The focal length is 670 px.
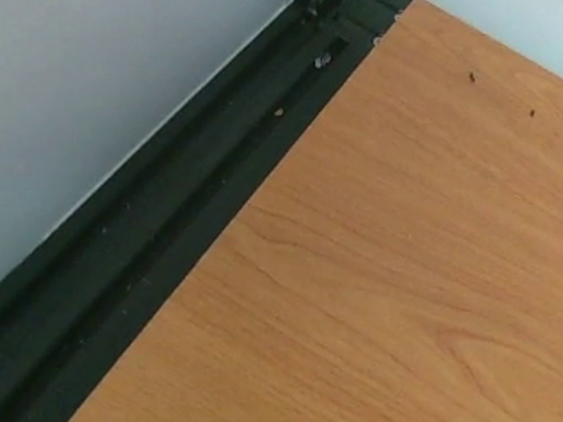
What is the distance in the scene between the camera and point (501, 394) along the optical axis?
275 millimetres

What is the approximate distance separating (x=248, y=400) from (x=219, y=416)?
0.041 feet

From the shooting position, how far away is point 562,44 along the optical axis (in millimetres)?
395

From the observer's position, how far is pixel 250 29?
419 millimetres

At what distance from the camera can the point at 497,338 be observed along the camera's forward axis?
290mm

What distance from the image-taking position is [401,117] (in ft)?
1.159

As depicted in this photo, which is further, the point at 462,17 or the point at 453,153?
the point at 462,17

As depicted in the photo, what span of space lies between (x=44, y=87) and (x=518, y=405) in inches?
9.17

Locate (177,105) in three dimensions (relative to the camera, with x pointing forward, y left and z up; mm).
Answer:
(386, 57, 59)

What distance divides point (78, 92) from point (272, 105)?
108 mm

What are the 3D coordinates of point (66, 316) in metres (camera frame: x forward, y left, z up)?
(0.290, 0.089, -0.044)

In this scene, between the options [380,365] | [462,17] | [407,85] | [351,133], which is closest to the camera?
[380,365]

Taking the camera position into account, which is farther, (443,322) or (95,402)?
(443,322)

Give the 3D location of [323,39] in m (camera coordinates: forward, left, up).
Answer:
(0.406, -0.026, 0.104)

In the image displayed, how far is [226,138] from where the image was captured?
13.92 inches

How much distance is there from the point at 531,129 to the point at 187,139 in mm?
191

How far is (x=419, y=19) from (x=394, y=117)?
0.276ft

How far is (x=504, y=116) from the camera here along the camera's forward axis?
36.7cm

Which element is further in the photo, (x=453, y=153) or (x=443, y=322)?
(x=453, y=153)

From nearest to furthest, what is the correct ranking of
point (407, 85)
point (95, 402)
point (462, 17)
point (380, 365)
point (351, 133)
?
1. point (95, 402)
2. point (380, 365)
3. point (351, 133)
4. point (407, 85)
5. point (462, 17)

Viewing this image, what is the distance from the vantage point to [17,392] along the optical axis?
0.268m

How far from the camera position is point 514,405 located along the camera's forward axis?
0.896ft

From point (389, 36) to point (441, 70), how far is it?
0.120 feet
